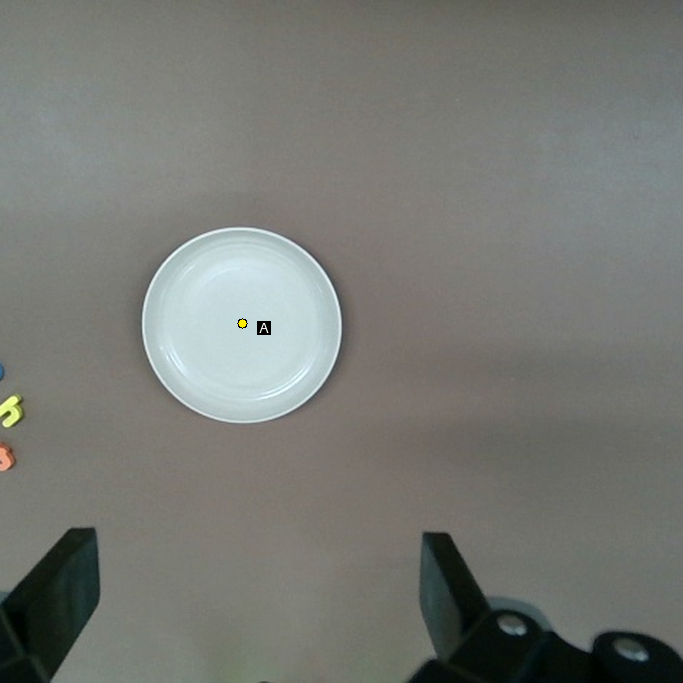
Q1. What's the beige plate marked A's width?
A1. About 0.201 m.

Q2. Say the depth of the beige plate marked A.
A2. The beige plate marked A sits about 0.569 m away.

